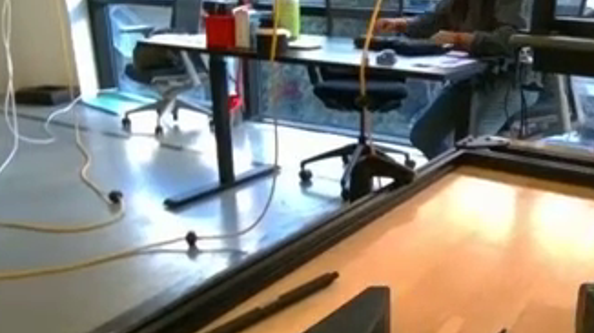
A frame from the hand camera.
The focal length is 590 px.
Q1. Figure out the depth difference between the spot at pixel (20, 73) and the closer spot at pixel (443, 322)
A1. 384.1 cm

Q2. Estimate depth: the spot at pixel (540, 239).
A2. 55.1 cm

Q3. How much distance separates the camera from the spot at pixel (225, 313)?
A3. 46.6 cm

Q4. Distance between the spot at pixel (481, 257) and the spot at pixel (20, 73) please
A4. 426.1 cm

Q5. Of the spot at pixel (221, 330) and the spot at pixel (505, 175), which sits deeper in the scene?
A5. the spot at pixel (505, 175)

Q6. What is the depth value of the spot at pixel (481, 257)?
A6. 52.2 cm

